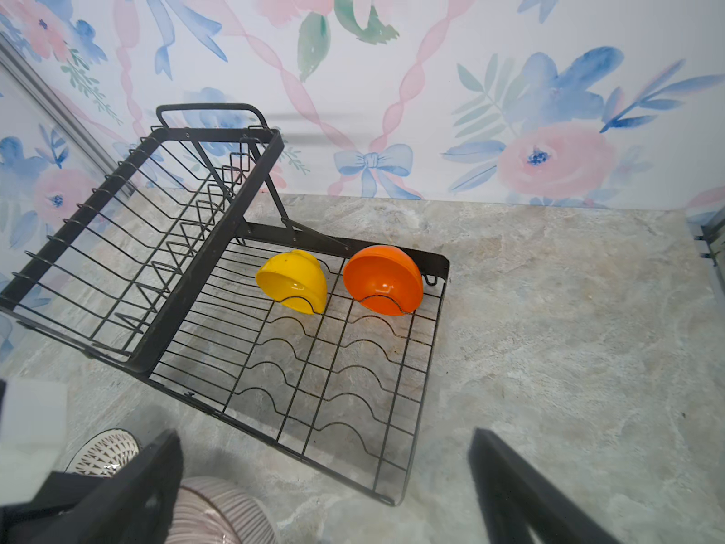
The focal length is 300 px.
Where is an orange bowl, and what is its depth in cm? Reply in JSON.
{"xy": [381, 274], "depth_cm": 43.2}
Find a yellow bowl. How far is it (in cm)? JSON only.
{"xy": [293, 276], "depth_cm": 40.4}
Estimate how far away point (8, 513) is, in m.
0.14
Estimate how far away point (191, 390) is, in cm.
47.1
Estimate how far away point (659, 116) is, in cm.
36.8
